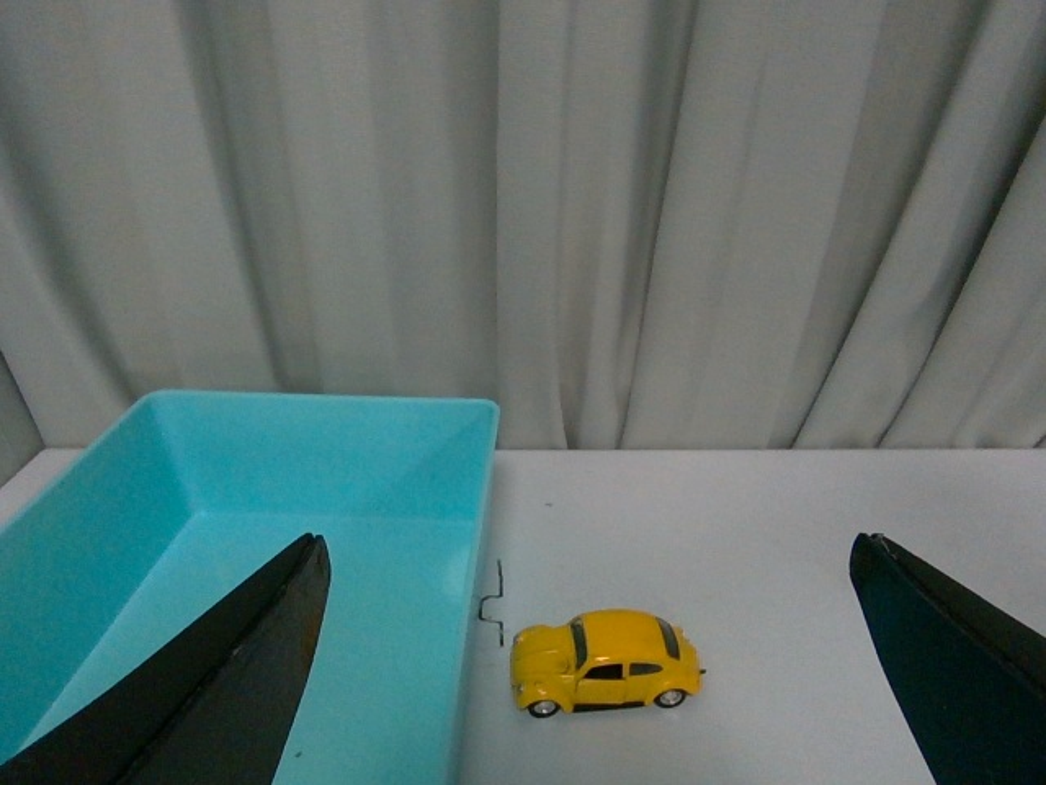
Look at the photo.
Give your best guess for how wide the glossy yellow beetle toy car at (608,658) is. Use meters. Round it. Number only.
0.05
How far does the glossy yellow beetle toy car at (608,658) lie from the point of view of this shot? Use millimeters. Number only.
343
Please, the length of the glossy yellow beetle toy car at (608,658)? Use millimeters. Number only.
103
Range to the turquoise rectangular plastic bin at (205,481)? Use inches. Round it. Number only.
19
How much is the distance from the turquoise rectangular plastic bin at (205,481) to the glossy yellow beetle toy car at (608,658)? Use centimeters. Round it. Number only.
32
